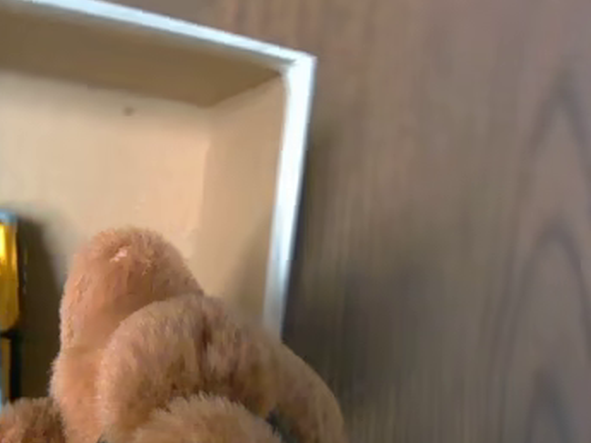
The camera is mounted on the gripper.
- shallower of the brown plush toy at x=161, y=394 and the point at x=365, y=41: the brown plush toy at x=161, y=394
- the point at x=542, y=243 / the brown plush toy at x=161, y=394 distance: 0.372 m
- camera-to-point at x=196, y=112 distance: 0.285 m
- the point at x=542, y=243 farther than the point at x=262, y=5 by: 0.096 m
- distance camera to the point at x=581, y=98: 0.413 m
